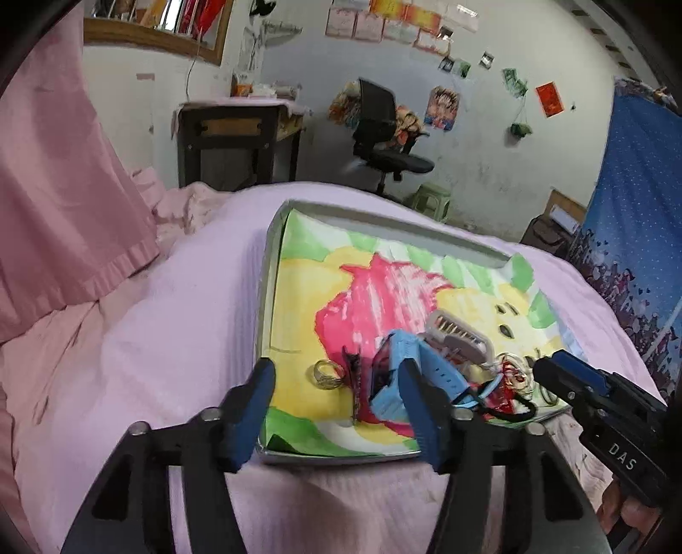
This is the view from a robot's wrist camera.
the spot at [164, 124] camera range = 581 mm
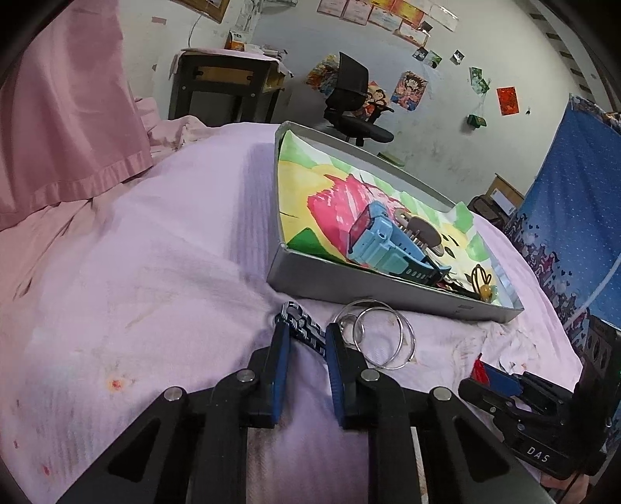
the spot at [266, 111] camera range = 1651 mm
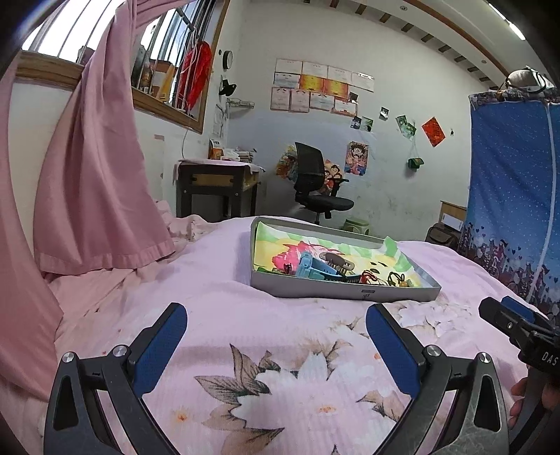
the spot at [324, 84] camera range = 1849 mm
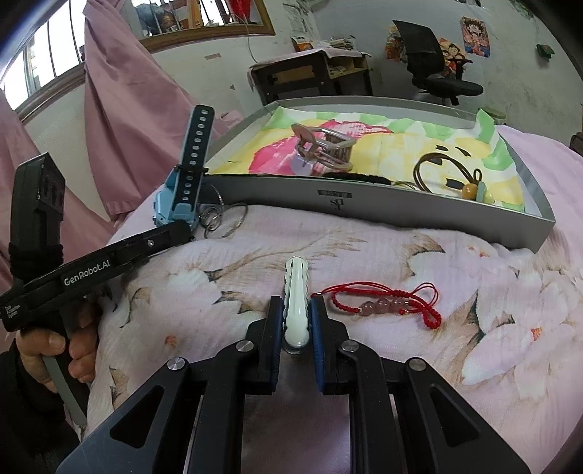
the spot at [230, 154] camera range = 268 mm
